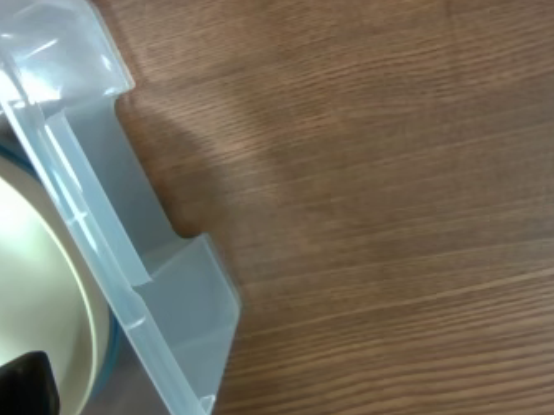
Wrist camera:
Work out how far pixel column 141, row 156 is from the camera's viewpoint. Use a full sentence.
From the viewpoint of this photo, pixel column 141, row 156 is 35.5 cm away.
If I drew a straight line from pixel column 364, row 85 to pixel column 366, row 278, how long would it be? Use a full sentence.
Pixel column 366, row 278 lies at a distance from pixel column 364, row 85 of about 12.5 cm.
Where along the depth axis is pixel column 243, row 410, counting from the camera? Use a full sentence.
Along the camera's viewing axis, pixel column 243, row 410 is 39.5 cm out.
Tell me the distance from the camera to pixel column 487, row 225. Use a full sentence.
The scene depth at pixel column 487, row 225 is 32.5 cm.
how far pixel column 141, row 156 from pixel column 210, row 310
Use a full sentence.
In the real scene, pixel column 141, row 156 and pixel column 210, row 310 are separated by 10.9 cm, point to point.
